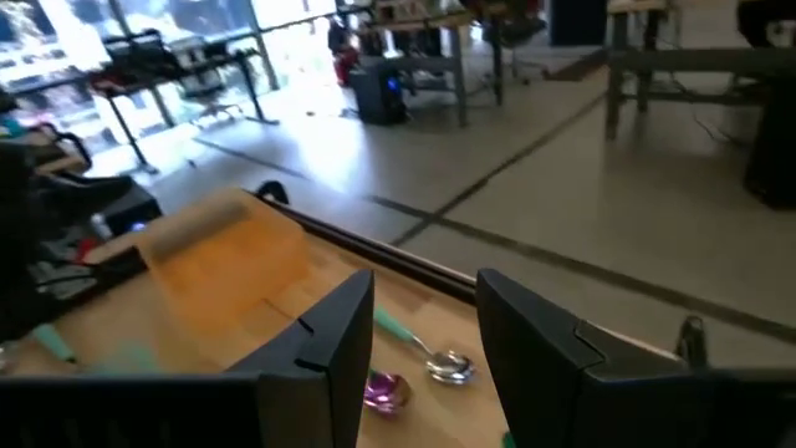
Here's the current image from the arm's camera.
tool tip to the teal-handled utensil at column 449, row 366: 11.0 inches.
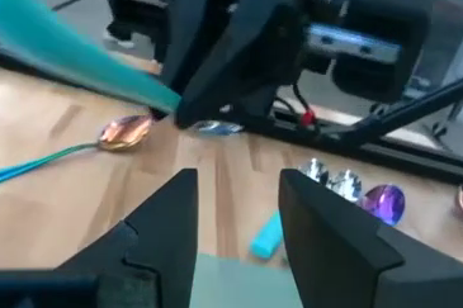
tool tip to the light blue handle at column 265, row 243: 10.0 inches.
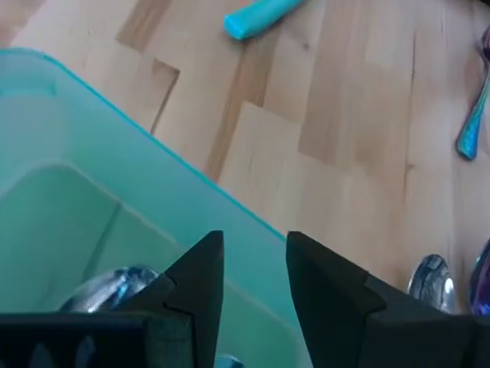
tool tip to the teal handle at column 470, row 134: 10.5 inches.
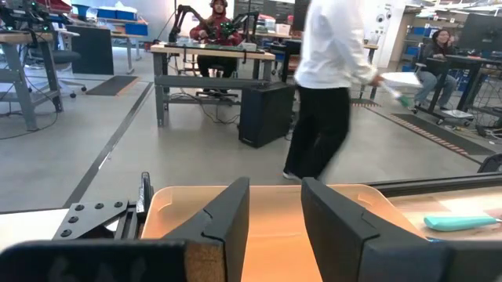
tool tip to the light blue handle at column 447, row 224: 13.9 inches.
